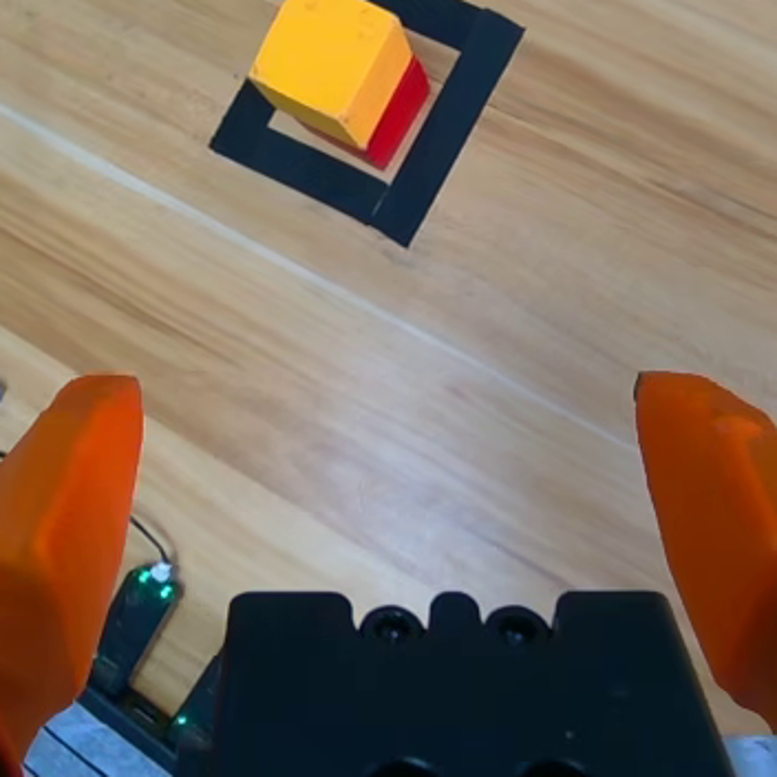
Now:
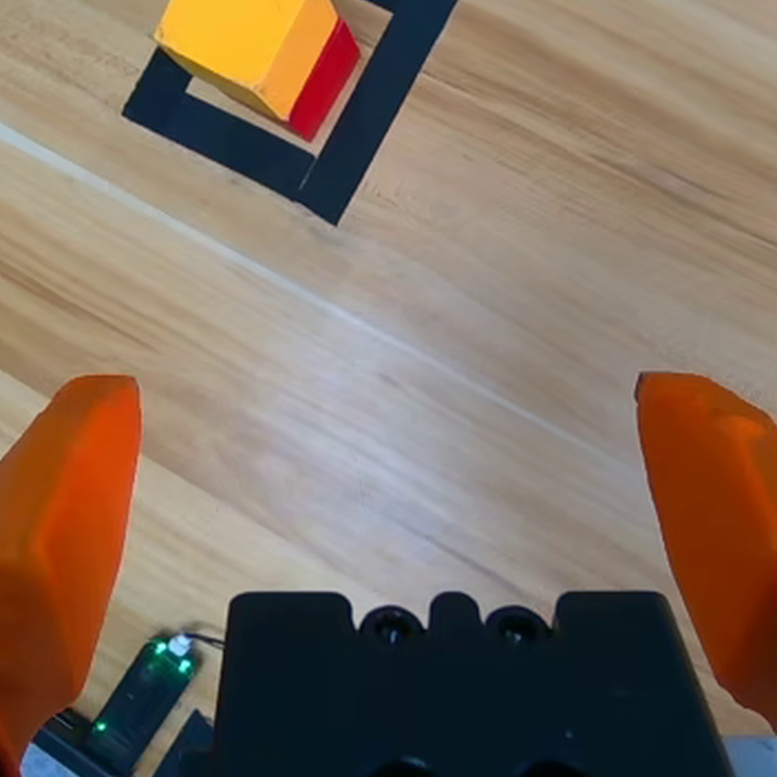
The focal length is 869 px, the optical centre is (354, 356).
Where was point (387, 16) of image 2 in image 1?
[455, 55]
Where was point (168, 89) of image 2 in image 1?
[252, 124]
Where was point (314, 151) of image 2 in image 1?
[387, 179]
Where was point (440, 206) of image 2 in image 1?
[505, 229]
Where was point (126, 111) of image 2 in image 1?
[213, 144]
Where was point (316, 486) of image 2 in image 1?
[388, 493]
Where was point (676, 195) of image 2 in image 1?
[730, 217]
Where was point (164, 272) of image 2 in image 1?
[246, 292]
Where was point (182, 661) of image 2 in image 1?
hidden
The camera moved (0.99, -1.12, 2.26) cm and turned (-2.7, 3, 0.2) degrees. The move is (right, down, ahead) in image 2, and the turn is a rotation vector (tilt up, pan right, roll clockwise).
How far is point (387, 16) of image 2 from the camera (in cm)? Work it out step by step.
In image 1: (455, 55)
Lens distortion: small
With the camera's turn undone = (455, 55) rotated by (2.7, -3, -0.2) degrees = (409, 10)
Disparity in x = 409 - 387 = 22 px
Pixels from centre = 409 - 354 = 55 px
Depth = (focal length · move right - pixels from centre · move ahead) / disparity = (869 · 0.99 - 55 · 2.26) / 22 = (860.31 - 124.3) / 22 = 736.01 / 22 = 33.5 cm
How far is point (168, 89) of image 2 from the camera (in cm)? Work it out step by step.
In image 1: (252, 124)
Lens distortion: small
With the camera's turn undone = (252, 124) rotated by (2.7, -3, -0.2) degrees = (203, 78)
Disparity in x = 203 - 168 = 35 px
Pixels from centre = 203 - 354 = -151 px
Depth = (focal length · move right - pixels from centre · move ahead) / disparity = (869 · 0.99 - (-151) · 2.26) / 35 = (860.31 - (-341.26)) / 35 = 1201.57 / 35 = 34.3 cm
